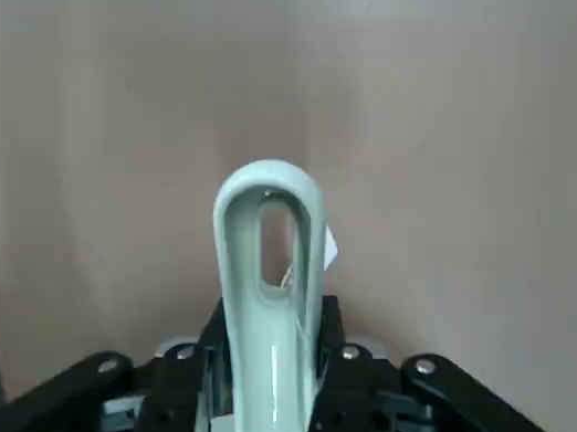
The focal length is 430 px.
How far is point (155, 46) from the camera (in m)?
0.241
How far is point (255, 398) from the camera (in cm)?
15.8
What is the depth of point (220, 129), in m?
0.244
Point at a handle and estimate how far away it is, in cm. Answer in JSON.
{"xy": [271, 319], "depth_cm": 15.9}
